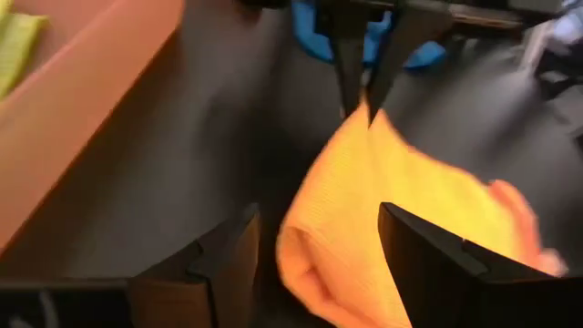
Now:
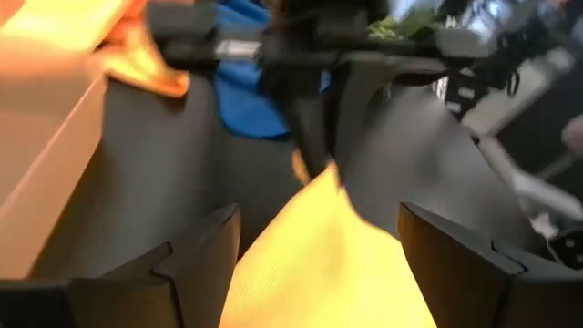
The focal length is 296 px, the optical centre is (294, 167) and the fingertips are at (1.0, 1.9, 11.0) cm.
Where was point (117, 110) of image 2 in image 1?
[196, 12]
